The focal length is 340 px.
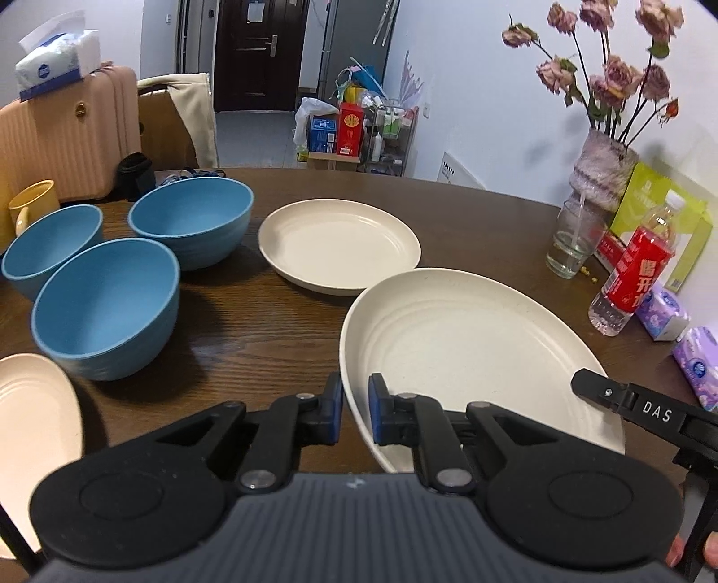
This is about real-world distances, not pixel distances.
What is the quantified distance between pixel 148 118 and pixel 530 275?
2.887 feet

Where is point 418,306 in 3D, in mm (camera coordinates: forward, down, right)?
(230, 5, 41)

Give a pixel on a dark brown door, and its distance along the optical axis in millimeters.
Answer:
(260, 50), 3523 millimeters

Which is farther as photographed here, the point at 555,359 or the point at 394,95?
the point at 394,95

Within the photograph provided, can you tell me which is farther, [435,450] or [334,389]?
[334,389]

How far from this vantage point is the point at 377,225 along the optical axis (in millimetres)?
471

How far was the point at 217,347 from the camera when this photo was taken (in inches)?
11.65

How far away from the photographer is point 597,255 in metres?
0.575

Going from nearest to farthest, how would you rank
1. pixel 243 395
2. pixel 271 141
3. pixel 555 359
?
pixel 555 359 → pixel 243 395 → pixel 271 141

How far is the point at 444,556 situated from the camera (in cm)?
3.9

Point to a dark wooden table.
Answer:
(278, 323)

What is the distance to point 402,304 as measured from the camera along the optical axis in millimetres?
224

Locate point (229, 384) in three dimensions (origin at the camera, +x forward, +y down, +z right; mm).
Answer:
(270, 74, -112)

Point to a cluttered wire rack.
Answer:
(388,135)

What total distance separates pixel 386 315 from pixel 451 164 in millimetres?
1442

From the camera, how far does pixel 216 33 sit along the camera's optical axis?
3.190 m

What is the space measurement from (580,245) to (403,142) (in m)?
1.832

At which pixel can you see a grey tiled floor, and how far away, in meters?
(256, 135), 3.300 meters

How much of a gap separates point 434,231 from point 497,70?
1.029 m

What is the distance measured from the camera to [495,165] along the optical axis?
1.113 meters

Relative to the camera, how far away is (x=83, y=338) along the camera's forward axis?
0.249 meters
